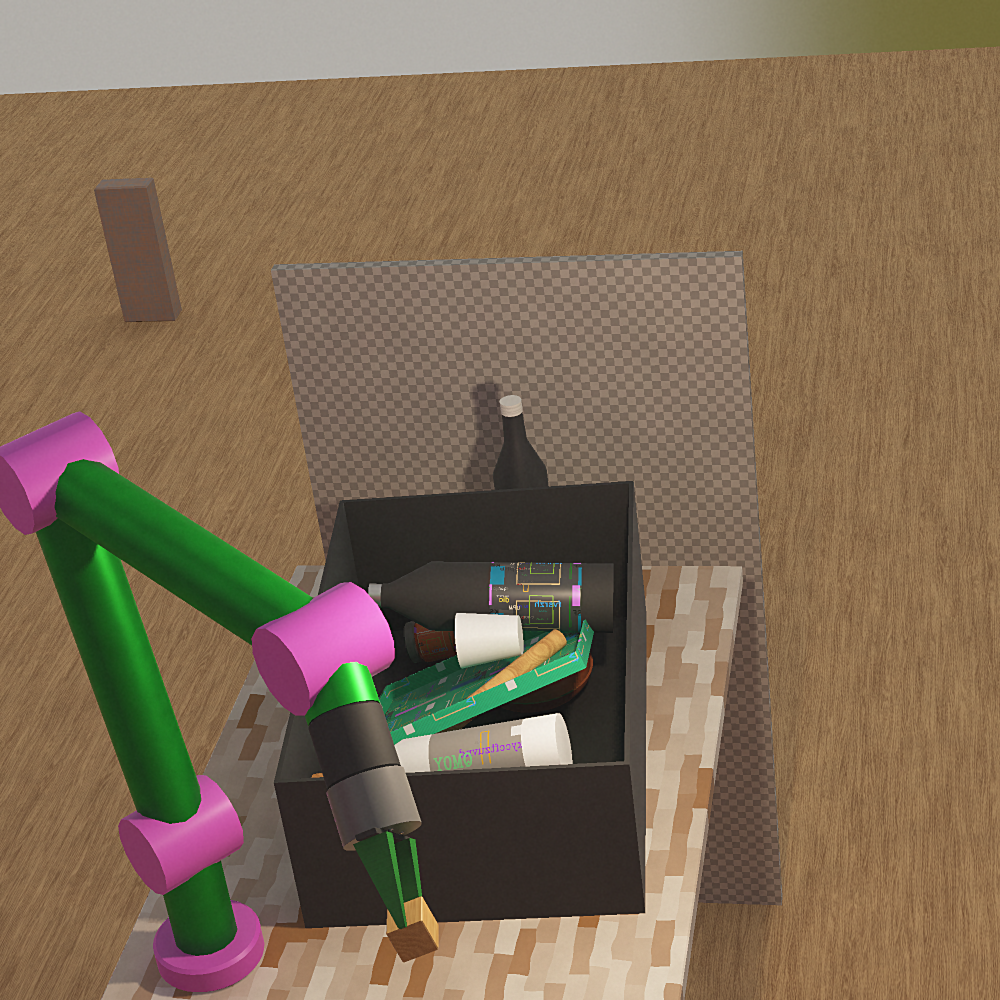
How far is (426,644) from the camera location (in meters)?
2.887

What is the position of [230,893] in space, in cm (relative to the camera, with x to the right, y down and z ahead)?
(-32.5, 47.5, 258.0)

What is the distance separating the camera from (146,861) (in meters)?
2.363

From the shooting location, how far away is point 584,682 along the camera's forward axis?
109.81 inches

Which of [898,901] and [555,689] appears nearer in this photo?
[555,689]

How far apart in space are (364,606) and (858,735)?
2063 mm

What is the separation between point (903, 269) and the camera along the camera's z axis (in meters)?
5.551

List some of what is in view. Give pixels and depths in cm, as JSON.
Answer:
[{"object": "bottle", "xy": [505, 594], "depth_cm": 267.6}]

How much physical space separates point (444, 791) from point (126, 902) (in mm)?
1574

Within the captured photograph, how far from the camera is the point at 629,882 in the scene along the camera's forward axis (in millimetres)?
2444

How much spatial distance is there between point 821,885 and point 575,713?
3.310ft

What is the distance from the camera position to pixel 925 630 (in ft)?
13.794

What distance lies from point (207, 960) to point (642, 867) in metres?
0.509

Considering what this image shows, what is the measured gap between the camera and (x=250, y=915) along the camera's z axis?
249.0 cm

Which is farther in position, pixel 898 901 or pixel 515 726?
pixel 898 901

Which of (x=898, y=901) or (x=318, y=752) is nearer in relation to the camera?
(x=318, y=752)

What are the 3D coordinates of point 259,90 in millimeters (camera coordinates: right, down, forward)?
(-816, -1389, 7251)

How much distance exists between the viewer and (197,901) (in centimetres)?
240.0
